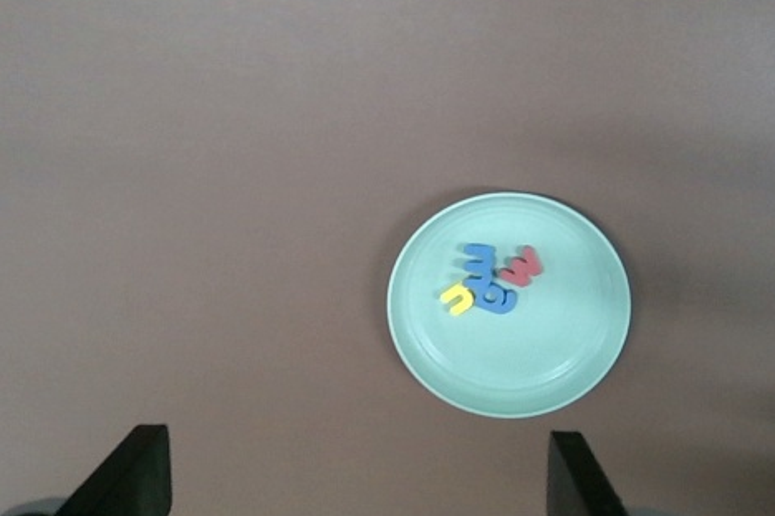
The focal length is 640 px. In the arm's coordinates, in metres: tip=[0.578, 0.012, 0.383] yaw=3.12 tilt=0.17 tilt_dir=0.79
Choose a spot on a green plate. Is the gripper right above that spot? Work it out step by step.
Green plate: pixel (525, 361)
Where the gripper would land: (441, 198)
Gap right in the picture ≈ 0.073 m
Gap up in the picture ≈ -0.143 m
Picture right, in the arm's axes = (cos(yaw), sin(yaw)) = (cos(3.12), sin(3.12)) = (-1.000, 0.022)
Picture up, in the arm's axes = (-sin(yaw), cos(yaw)) = (-0.022, -1.000)
Move = gap right · picture right + gap up · picture up = 0.073 · (-1.000, 0.022) + (-0.143) · (-0.022, -1.000) = (-0.070, 0.145) m
New position = tip + move = (0.578, 0.012) + (-0.070, 0.145) = (0.508, 0.157) m
Length of the move = √((-0.070)² + 0.145²) = 0.161 m
Lined up (within 0.02 m)? 0.161 ≥ 0.02, so no
